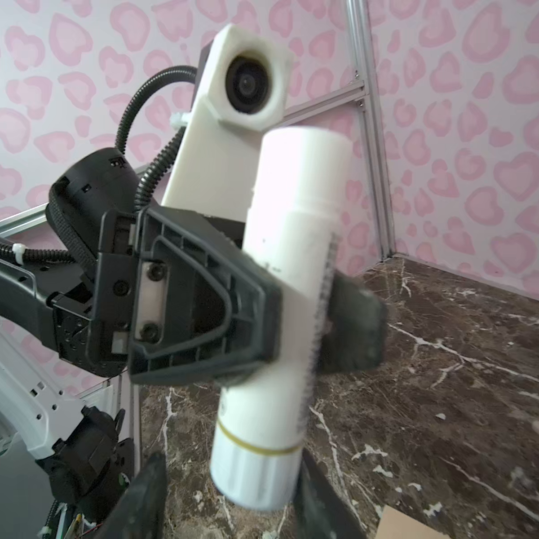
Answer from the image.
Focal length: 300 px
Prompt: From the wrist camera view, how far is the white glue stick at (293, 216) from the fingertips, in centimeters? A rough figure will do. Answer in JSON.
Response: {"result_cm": 7}

